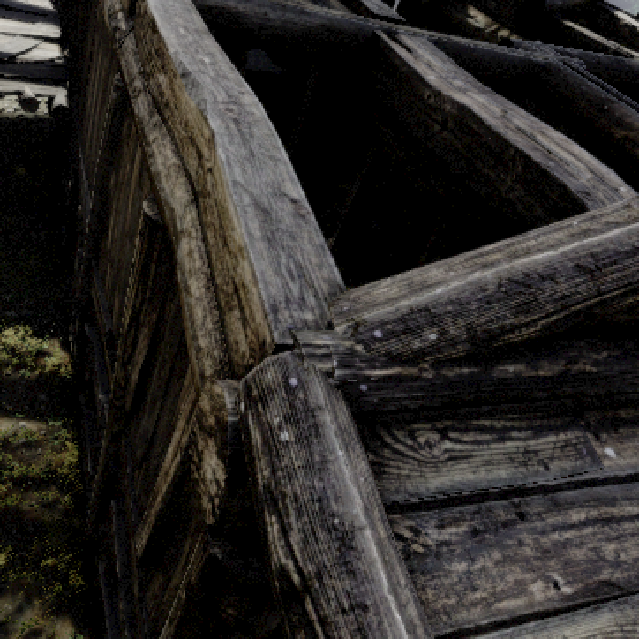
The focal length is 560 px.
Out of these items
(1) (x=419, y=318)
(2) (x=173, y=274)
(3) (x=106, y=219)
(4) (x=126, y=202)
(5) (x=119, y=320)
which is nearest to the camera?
(1) (x=419, y=318)

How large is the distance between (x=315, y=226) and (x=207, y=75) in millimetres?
1530

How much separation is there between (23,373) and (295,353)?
7.51 m

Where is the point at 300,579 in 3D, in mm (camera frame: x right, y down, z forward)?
(-63, 794, 1661)

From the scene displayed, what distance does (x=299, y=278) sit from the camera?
2363 millimetres

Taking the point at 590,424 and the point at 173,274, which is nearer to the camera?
the point at 590,424

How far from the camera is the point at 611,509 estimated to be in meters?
2.37

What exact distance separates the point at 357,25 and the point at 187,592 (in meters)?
5.32

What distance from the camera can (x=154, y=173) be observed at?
3656mm

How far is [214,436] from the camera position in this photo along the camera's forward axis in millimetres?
2244

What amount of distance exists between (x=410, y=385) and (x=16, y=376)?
7662 mm

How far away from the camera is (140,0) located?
187 inches

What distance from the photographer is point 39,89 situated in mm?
9684

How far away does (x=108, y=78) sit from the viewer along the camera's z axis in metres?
6.41

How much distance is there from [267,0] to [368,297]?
4.21 meters

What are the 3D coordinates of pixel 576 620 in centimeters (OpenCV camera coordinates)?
(83, 100, 195)

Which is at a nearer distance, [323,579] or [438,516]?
[323,579]

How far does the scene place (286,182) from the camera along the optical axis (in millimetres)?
2881

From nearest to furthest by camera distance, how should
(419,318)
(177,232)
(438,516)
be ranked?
(438,516)
(419,318)
(177,232)

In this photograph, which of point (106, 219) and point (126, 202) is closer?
point (126, 202)

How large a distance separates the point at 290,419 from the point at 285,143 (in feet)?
43.9

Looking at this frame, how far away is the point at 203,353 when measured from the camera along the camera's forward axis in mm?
2603

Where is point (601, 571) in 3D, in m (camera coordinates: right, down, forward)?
(0.99, 0.92, 2.16)
